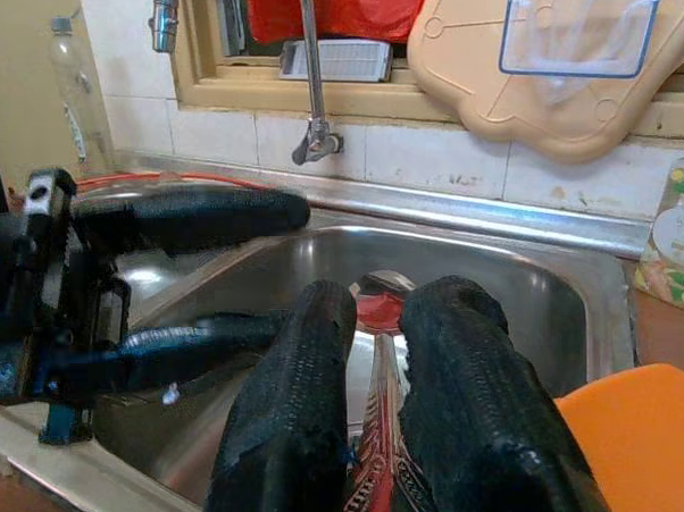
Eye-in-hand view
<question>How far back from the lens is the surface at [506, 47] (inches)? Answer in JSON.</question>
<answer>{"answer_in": 17}</answer>
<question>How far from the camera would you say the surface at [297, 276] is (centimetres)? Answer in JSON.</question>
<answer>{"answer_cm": 56}</answer>
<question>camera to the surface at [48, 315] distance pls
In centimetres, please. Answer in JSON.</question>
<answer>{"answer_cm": 14}</answer>
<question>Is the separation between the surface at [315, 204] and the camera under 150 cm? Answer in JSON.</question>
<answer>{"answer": true}</answer>
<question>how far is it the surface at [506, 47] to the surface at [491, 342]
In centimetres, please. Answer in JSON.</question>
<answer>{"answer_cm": 45}</answer>
